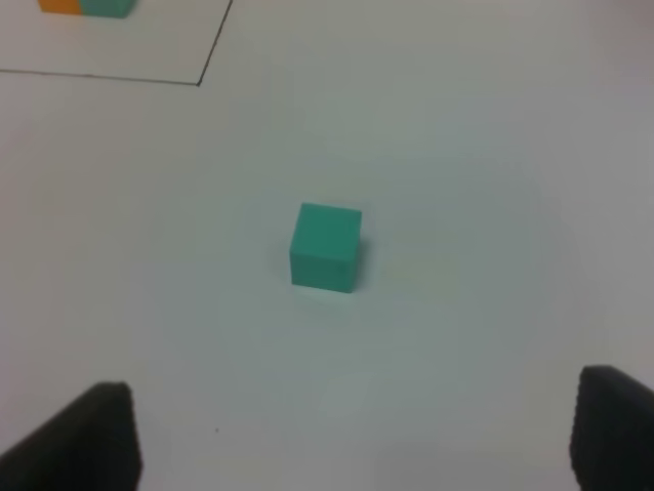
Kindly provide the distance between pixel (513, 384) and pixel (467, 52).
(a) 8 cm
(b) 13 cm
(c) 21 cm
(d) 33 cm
d
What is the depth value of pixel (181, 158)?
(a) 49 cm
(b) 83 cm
a
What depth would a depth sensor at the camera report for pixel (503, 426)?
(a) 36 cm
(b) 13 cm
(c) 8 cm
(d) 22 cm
a
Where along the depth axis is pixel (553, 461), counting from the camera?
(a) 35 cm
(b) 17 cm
a
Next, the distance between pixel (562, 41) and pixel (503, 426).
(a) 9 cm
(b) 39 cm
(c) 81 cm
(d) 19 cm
b
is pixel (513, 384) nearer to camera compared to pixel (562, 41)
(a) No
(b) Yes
b
